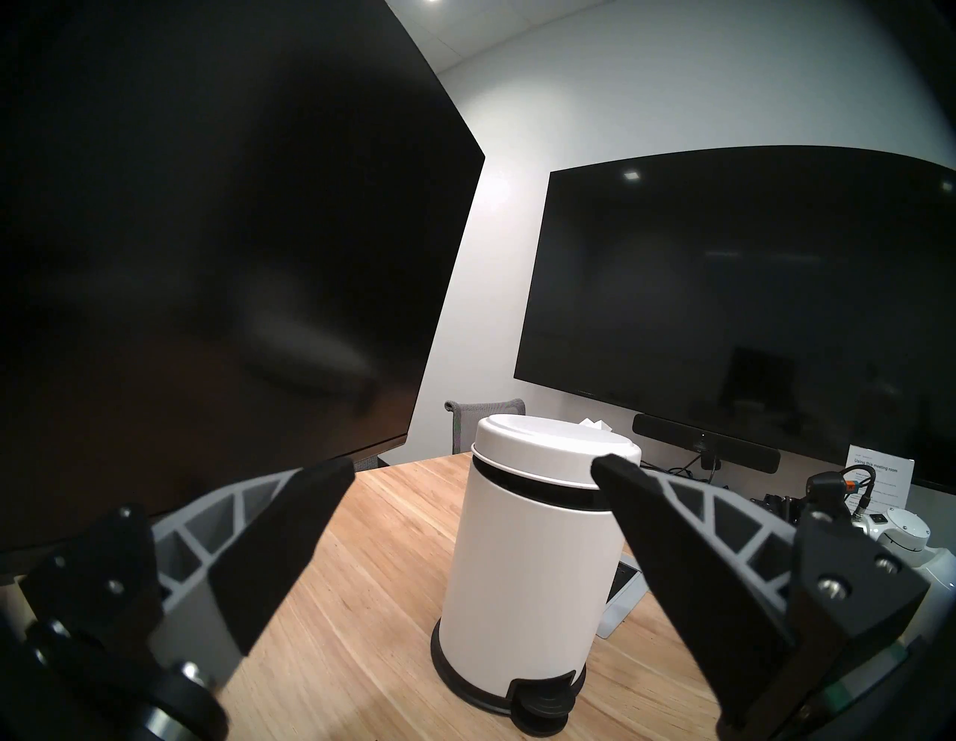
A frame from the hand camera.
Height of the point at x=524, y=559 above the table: 7.0 in
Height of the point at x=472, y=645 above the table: 2.5 in
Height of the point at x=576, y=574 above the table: 6.9 in
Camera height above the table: 14.0 in
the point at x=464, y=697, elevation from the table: 0.0 in
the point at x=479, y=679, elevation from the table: 1.2 in
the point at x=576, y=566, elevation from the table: 7.2 in
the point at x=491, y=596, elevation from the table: 5.1 in
